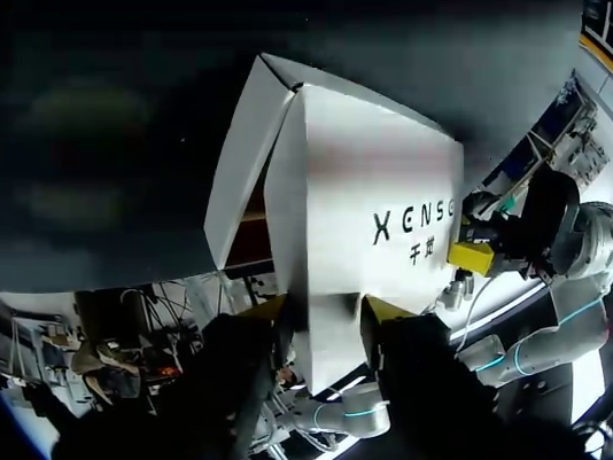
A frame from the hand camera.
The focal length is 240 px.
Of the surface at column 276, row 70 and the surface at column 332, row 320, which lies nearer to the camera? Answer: the surface at column 276, row 70
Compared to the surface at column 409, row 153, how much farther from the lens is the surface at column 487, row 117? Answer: roughly 5.2 inches
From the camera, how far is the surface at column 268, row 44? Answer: roughly 3.5 inches
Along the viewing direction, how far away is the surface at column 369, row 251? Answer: roughly 4.3 inches
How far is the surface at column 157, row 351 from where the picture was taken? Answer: roughly 45.5 inches
